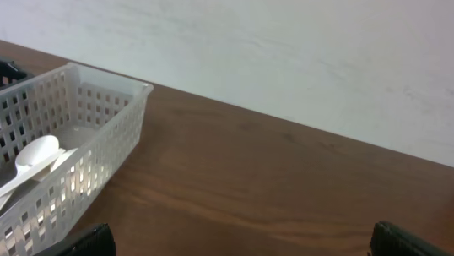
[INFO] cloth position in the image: cloth not visible
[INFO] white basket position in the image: column 80, row 120
